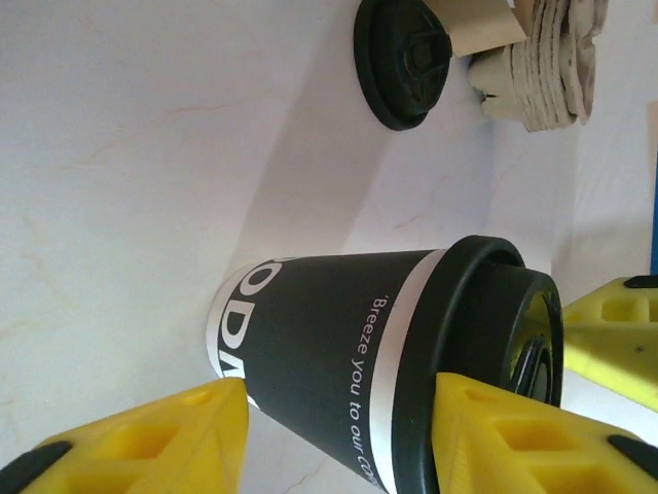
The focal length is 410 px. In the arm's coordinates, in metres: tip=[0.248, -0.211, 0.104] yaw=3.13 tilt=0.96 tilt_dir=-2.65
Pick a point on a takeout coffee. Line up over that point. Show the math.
Takeout coffee: pixel (339, 360)
Going straight down, the gripper lands at: (146, 336)
Gap right in the picture: about 0.015 m
Gap up in the picture: about 0.003 m
Picture right, in the arm's axes = (cos(yaw), sin(yaw)) = (cos(3.13), sin(3.13)) = (-1.000, 0.012)
Picture up, in the arm's axes = (-sin(yaw), cos(yaw)) = (-0.012, -1.000)
Move = gap right * picture right + gap up * picture up = 0.015 * (-1.000, 0.012) + 0.003 * (-0.012, -1.000) = (-0.015, -0.003) m
Goal = tip + move = (0.248, -0.211) + (-0.015, -0.003) = (0.233, -0.214) m
Distance to move = sqrt((-0.015)^2 + (-0.003)^2) = 0.015 m
Already lined up (within 0.02 m)? 0.015 < 0.02, so yes
